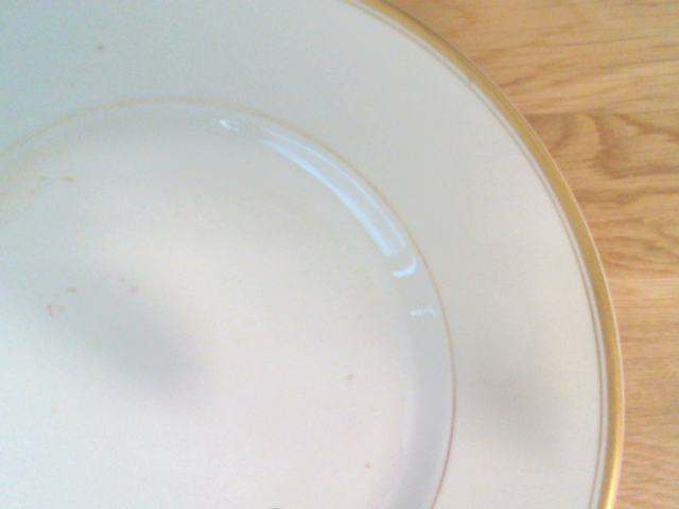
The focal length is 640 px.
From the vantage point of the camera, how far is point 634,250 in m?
0.199

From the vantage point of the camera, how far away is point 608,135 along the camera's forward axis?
0.200m

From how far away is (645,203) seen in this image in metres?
0.199

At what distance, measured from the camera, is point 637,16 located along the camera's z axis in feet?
0.660

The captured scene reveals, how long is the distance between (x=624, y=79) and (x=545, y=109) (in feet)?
0.083

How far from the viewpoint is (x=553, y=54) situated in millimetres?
202

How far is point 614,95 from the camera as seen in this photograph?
0.658 ft

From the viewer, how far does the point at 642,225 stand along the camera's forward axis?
19.9 cm

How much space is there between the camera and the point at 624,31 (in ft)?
0.660

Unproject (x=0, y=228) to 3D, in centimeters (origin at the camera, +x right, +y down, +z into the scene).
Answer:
(-10.9, -0.6, 20.7)

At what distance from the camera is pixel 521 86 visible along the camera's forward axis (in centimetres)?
20.2

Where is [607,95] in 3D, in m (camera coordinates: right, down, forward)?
(0.082, -0.047, 0.201)

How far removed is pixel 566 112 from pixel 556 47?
2.1cm

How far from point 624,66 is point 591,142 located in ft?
0.084

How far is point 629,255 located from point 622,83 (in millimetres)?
53

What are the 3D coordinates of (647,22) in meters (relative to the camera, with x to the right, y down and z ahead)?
(0.095, -0.070, 0.201)
